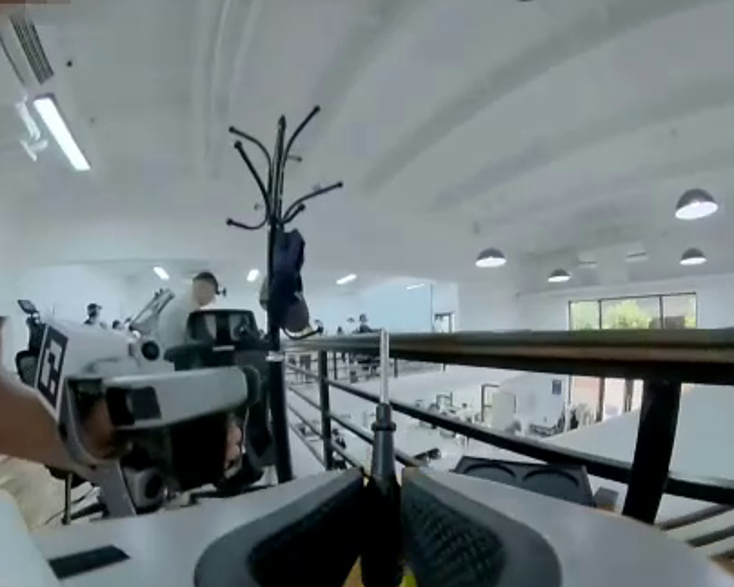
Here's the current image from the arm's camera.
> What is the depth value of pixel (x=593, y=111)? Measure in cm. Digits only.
296.9
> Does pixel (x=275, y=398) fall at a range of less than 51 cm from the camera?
nope
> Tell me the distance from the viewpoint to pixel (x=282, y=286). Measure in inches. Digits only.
33.0
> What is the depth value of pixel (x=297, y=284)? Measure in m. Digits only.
0.866
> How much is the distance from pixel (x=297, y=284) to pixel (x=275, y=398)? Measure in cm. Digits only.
35.9
